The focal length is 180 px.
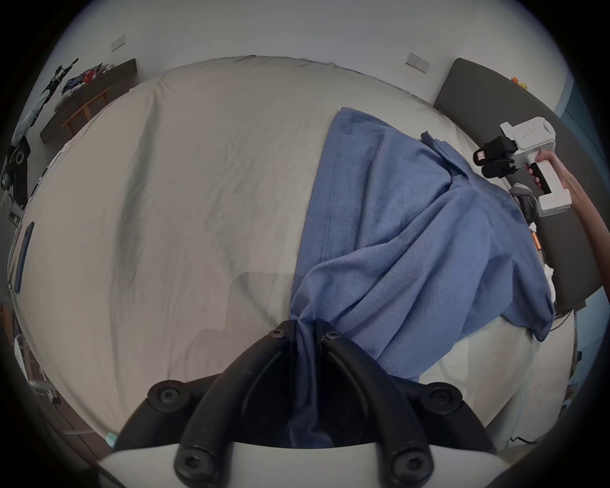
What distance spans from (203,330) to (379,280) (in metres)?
0.14

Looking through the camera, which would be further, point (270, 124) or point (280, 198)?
point (270, 124)

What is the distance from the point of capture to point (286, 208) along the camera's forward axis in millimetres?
139

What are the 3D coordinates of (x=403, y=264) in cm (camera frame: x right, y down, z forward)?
(9.1, 1.9, 15.2)

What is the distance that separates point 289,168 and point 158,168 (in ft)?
0.46

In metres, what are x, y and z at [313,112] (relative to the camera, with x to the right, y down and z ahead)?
(0.013, -0.212, 0.241)

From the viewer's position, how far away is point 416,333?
13.0cm

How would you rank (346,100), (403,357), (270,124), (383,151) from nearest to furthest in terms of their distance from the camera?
1. (403,357)
2. (270,124)
3. (383,151)
4. (346,100)

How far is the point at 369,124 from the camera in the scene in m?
0.28

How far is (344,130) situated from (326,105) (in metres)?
0.08

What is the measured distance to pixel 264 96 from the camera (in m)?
0.26

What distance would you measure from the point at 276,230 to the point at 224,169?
0.08 m

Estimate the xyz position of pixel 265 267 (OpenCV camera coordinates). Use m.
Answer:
(-0.026, 0.015, 0.114)

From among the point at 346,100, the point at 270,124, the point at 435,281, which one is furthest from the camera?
the point at 346,100

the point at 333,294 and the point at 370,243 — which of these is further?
the point at 370,243

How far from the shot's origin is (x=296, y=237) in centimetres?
13.2

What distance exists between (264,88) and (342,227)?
0.37 metres

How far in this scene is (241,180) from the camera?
0.467 ft

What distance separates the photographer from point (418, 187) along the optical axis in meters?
0.21

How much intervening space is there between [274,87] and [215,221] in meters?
0.38

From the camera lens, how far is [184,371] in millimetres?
73

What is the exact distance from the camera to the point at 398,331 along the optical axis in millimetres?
135

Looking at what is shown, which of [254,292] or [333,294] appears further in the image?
[333,294]
